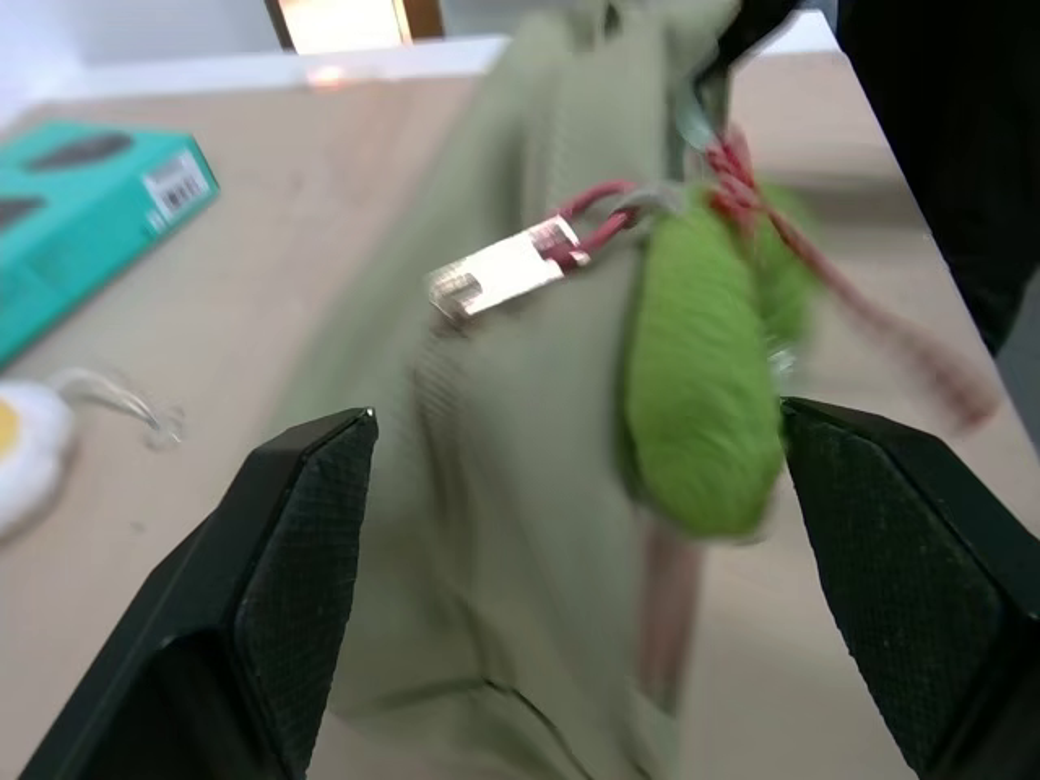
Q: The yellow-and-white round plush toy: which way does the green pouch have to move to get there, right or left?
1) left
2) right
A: 1
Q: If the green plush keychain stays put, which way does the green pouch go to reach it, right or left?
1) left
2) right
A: 2
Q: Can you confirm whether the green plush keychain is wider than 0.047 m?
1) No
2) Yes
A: 1
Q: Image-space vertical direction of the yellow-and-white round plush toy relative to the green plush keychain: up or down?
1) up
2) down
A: 2
